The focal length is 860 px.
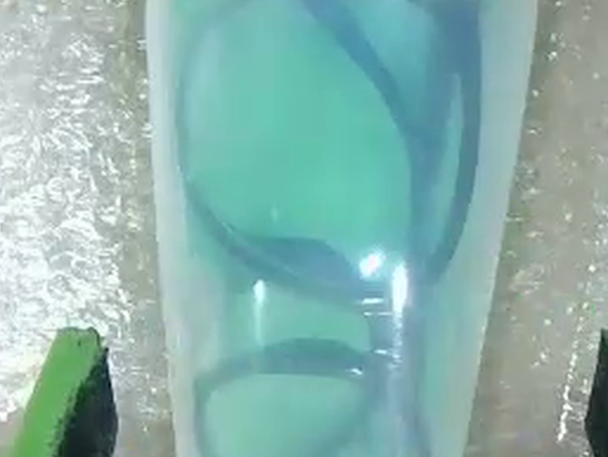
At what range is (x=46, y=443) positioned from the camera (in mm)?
110

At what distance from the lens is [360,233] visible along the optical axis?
0.146m

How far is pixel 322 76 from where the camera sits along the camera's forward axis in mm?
133

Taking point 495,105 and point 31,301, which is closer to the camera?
point 495,105

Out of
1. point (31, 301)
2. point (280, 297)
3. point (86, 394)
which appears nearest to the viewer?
point (86, 394)

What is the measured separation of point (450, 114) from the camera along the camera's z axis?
0.135m

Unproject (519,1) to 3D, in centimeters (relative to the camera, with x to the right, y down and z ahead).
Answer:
(3.4, -3.5, 12.8)

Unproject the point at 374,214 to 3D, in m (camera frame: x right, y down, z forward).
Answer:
(0.012, -0.002, 0.145)

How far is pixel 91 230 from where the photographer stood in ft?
0.548

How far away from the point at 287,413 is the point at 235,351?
1.8cm

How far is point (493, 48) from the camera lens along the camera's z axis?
5.11 inches

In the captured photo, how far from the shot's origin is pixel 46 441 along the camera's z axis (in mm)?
111

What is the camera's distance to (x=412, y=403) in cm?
16.5

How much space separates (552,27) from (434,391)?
0.073m

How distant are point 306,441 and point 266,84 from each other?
0.249ft

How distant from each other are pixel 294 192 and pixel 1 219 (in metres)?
0.063

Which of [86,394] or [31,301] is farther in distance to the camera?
[31,301]

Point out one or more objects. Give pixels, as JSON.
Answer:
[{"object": "mint-green glasses case", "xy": [330, 247]}]
